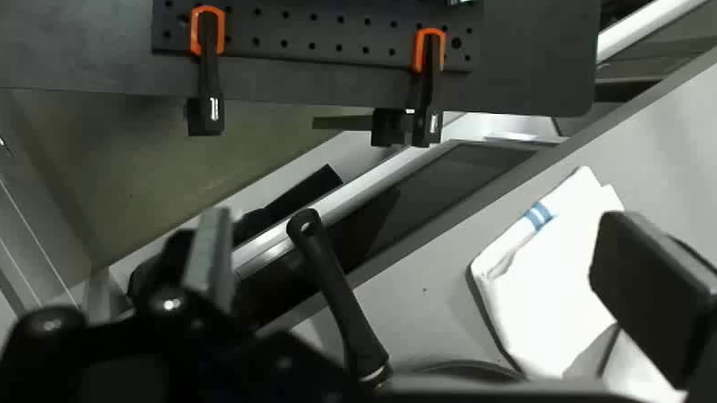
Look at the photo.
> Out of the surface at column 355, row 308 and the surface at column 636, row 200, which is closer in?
surface at column 355, row 308
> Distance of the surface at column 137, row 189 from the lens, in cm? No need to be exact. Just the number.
150
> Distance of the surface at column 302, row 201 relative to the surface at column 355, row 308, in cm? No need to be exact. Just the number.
90
